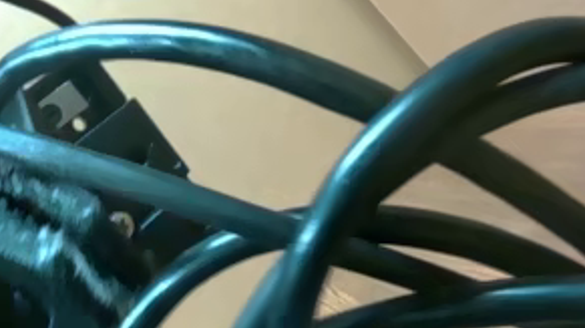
I'd like the distance from the camera to the surface at (399,51).
45.8 in
How far would I have to move to get from the surface at (290,29) to the surface at (200,123) in a straight line?
8.5 in
What's the camera's distance to the surface at (200,123)?
41.7 in
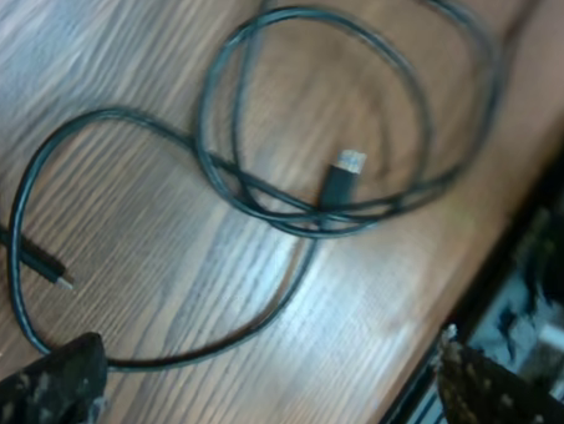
I'd like the distance from the camera to the surface at (84,389).
3.3 in
How far would I have to move to get from the USB plug at (343,178) to the surface at (130,241) in a straight line?
4.9 in
What's the camera's distance to the USB plug at (343,178)?
9.5 in
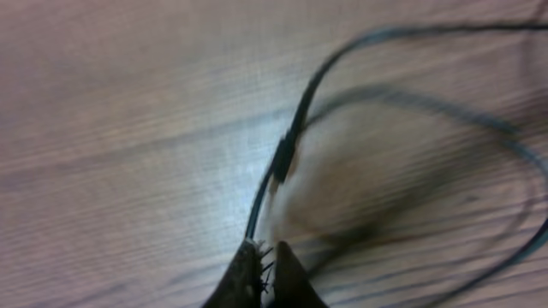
I'd like the distance from the camera to the small dark collar at (281,161).
6.9 in
How far would I have to move to get from the small dark collar at (281,161) to the surface at (139,207) in a straight line?
3.9 in
What's the camera's distance to the surface at (229,34)?
7.1 in
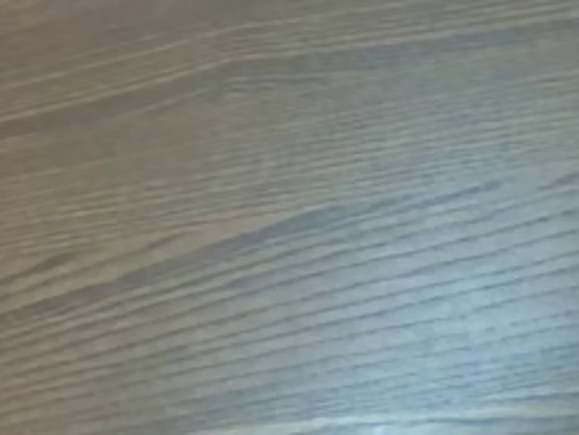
I'd like the distance from the camera to the surface at (185,406).
18.4 in
How far would I have to move to get from the surface at (68,187) to the surface at (542,180) in a straight line?
11.4 in
What's the camera's distance to the surface at (68,187)?
20.6 in
